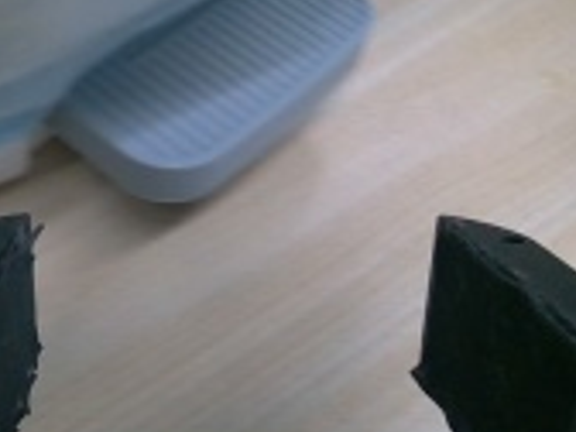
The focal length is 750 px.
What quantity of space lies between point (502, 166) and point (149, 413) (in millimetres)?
102

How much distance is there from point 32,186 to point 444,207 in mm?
91

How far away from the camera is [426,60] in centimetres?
19.9

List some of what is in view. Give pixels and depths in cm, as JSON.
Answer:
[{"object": "pedal", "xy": [217, 84], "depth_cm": 15.0}]

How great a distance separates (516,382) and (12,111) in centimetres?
9.9

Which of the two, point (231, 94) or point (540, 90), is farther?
point (540, 90)

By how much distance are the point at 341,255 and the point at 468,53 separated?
0.074m

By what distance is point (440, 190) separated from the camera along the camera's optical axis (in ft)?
0.582

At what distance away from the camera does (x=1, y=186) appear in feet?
0.499

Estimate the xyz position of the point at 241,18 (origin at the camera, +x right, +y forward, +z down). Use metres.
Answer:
(-0.011, 0.161, -0.042)

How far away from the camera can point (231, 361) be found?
0.471 feet

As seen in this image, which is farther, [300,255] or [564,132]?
[564,132]

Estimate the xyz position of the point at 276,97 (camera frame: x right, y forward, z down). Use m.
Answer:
(-0.003, 0.151, -0.024)

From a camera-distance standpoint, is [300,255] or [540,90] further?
[540,90]

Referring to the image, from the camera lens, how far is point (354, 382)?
147mm

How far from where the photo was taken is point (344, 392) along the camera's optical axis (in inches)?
5.73

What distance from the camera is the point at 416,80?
0.194 meters

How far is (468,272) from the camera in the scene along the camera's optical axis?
0.087 meters
